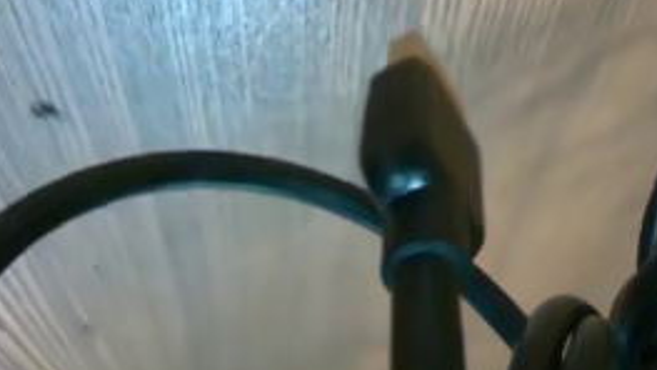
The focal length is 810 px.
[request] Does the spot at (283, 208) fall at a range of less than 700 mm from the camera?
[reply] yes
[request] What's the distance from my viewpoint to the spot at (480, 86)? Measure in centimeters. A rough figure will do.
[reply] about 25 cm
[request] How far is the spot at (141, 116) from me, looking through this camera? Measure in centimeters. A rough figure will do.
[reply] about 25 cm
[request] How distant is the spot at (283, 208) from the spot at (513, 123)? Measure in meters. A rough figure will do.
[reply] about 0.09 m
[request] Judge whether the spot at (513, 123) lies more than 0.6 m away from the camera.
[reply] no
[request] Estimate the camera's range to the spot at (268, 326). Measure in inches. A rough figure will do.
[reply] about 15 in
